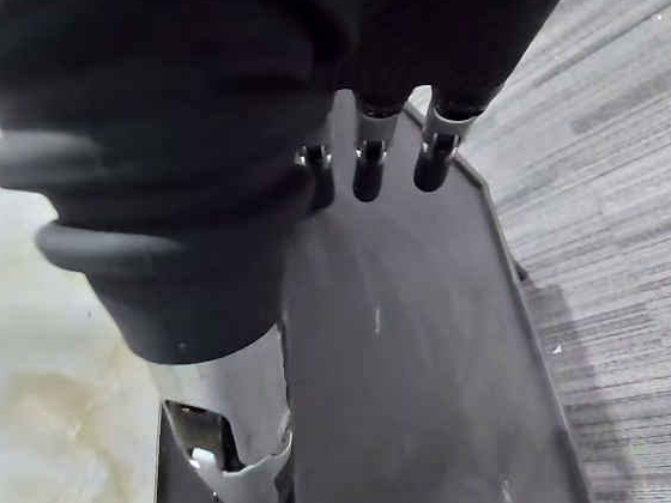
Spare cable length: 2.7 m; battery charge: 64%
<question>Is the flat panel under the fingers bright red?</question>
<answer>No, the flat panel is dark grey.</answer>
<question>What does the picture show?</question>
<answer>Black robotic fingers with silvery joints reach over a dark grey flat panel, with a streaky grey surface on the right and a pale, tan-blotched area on the left.</answer>
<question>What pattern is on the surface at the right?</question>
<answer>It has thin, streaky lines in shades of grey.</answer>
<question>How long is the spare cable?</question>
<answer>2.7 m</answer>
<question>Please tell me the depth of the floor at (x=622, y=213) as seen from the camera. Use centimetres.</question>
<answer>55.4</answer>
